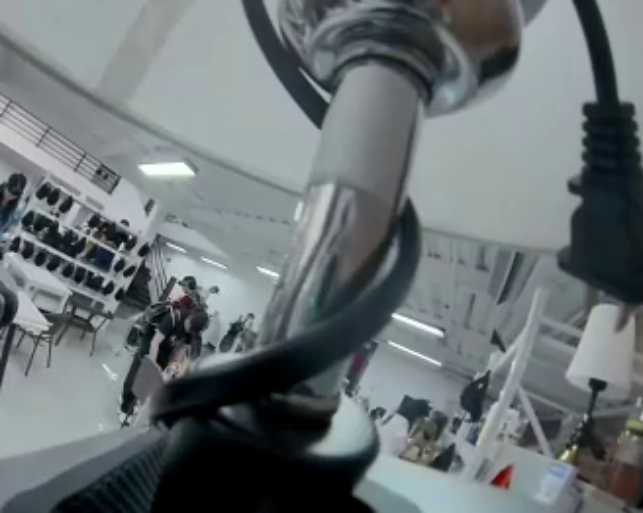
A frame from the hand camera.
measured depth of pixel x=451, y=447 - 1393 mm
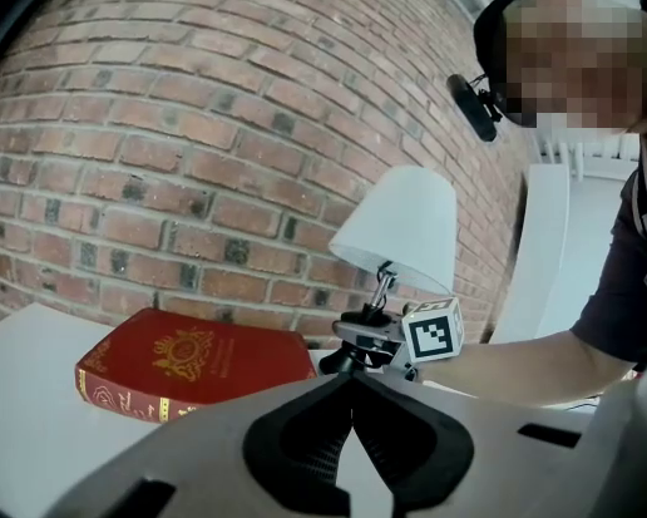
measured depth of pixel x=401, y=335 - 243 mm
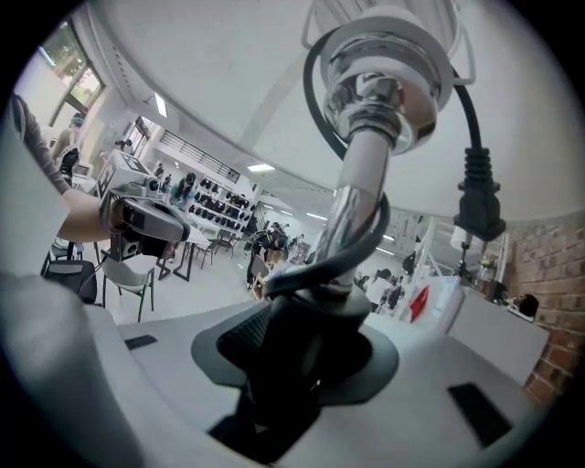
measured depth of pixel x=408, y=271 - 1222 mm
